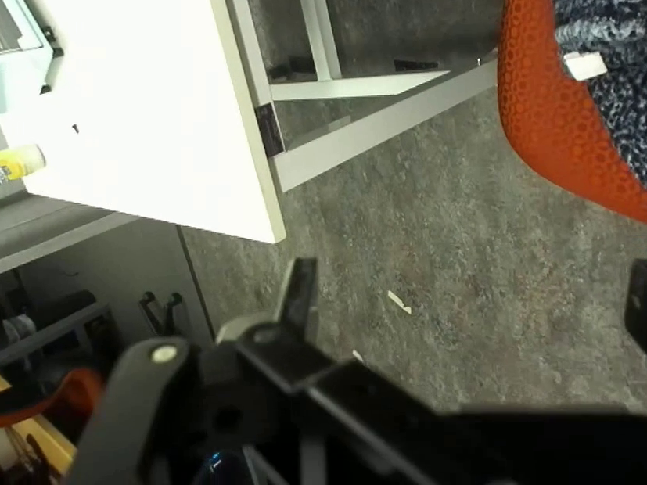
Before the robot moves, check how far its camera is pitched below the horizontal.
36 degrees
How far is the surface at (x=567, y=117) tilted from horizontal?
7 degrees
